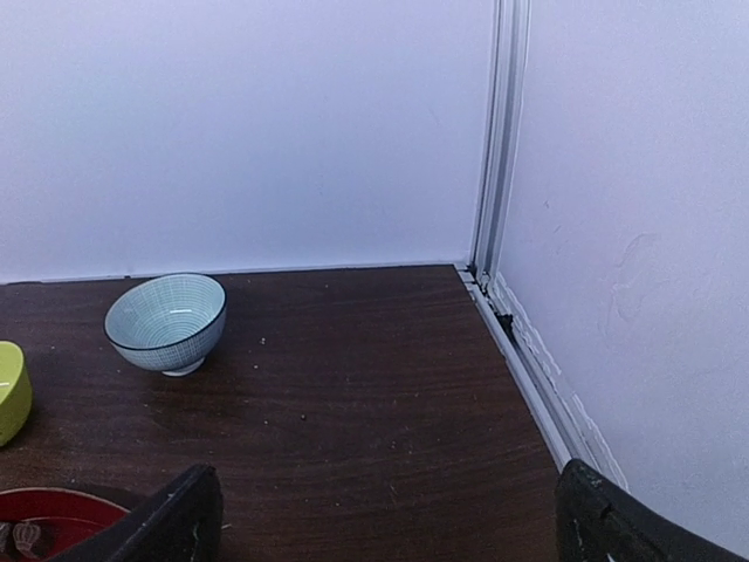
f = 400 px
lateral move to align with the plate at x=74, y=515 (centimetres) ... left: 20.0
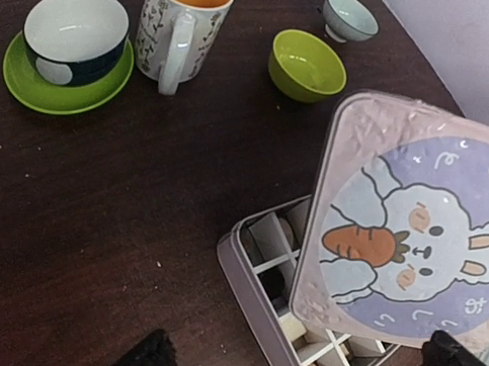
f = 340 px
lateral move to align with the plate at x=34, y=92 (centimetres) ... left: 27.0
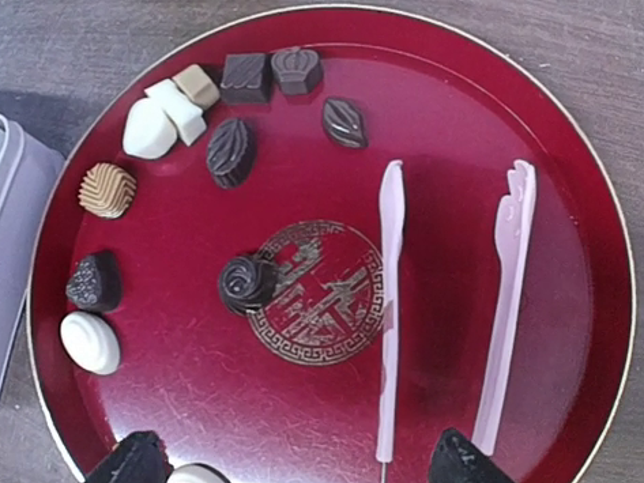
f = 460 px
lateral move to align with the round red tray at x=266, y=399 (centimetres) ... left: 1.1
